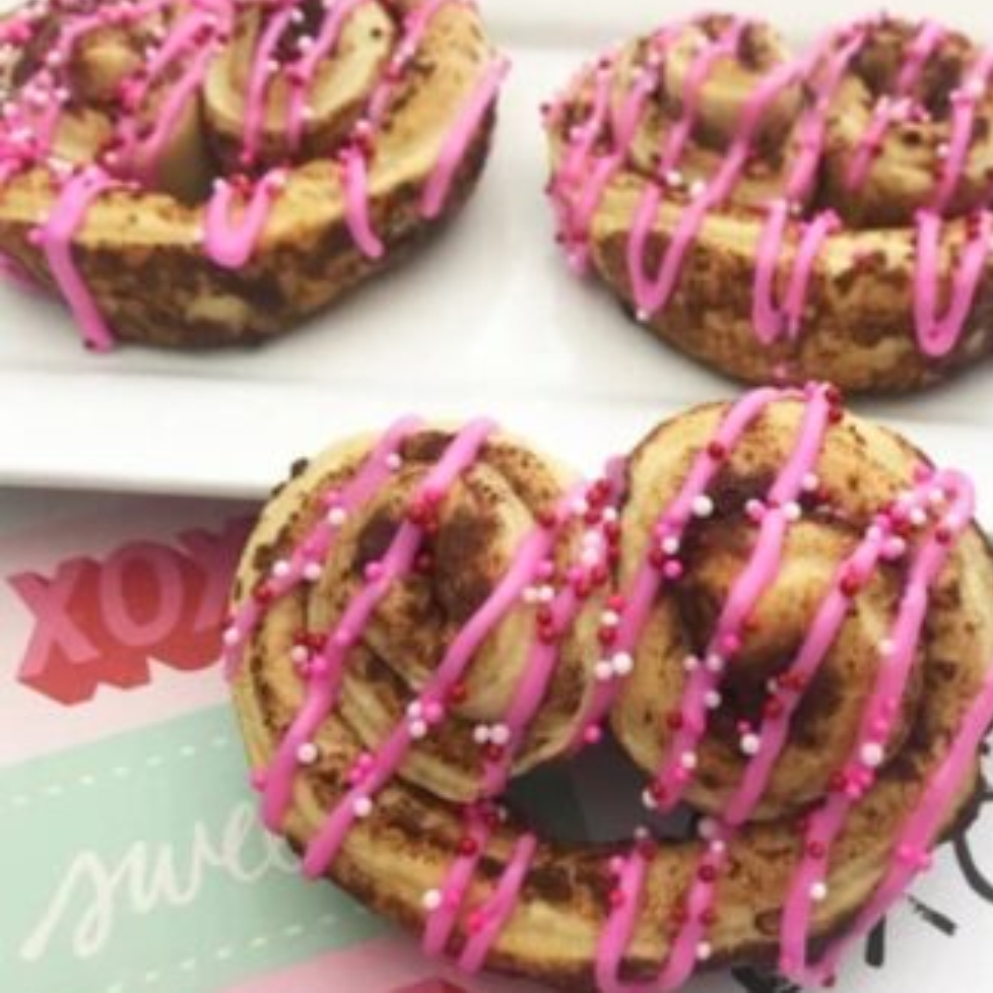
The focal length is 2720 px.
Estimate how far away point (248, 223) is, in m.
0.397
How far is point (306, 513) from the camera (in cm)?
35.2
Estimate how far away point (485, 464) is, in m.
0.347
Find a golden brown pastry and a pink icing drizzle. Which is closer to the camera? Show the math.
Golden brown pastry: at (830, 199), depth ≈ 40.7 cm
Pink icing drizzle: at (872, 717), depth ≈ 33.1 cm
Compare the depths: 33.1 < 40.7
Closer to the camera: pink icing drizzle
